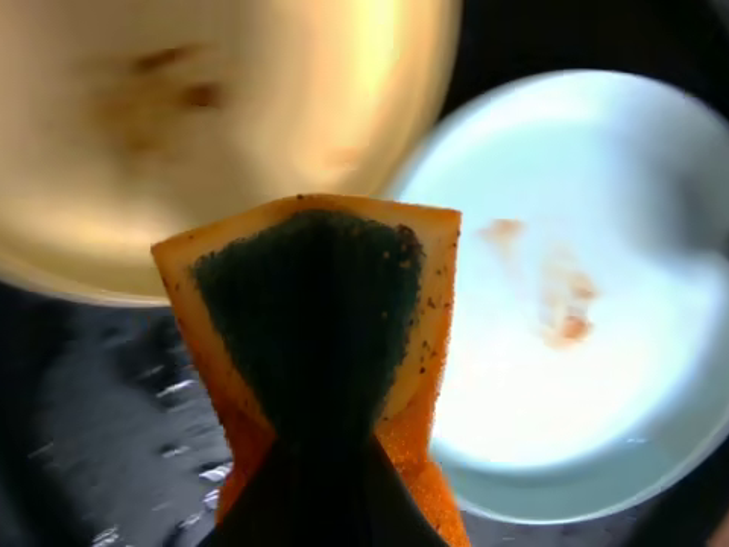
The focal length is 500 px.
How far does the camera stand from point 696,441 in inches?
9.96

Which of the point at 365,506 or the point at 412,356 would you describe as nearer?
the point at 365,506

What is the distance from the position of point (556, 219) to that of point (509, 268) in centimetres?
2.9

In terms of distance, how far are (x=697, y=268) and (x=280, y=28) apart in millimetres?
214

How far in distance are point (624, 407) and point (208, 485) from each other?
0.197m

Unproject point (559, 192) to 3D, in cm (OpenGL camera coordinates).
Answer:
(8.1, 3.4, -21.4)

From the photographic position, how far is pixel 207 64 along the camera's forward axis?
166 mm

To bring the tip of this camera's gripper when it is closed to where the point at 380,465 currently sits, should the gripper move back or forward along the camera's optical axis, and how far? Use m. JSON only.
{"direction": "back", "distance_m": 0.021}

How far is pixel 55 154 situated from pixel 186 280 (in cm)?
11.2

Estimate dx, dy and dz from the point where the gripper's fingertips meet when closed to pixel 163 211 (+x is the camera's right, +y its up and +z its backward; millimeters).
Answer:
(-63, 56, -75)

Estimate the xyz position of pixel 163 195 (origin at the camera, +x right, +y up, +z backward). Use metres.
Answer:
(-0.071, 0.028, -0.169)

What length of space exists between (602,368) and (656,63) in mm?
138

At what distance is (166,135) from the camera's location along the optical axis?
166 millimetres

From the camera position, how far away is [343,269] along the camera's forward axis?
0.083 metres

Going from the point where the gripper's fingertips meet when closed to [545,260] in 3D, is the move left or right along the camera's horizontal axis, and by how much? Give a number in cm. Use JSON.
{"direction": "right", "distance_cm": 8.6}

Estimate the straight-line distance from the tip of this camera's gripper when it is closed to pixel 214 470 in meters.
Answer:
0.125

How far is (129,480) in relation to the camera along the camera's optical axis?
188 mm

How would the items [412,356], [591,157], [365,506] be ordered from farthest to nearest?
[591,157], [412,356], [365,506]

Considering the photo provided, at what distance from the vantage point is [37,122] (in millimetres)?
152

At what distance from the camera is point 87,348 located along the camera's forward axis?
0.177m

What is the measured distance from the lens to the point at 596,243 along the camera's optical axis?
22.5 centimetres

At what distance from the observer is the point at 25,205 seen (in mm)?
156

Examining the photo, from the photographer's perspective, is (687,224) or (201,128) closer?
(201,128)

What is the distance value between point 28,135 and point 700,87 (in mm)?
276

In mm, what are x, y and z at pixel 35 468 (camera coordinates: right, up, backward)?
(-126, -75, -177)

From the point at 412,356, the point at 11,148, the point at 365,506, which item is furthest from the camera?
the point at 11,148

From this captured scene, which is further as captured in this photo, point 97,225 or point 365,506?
point 97,225
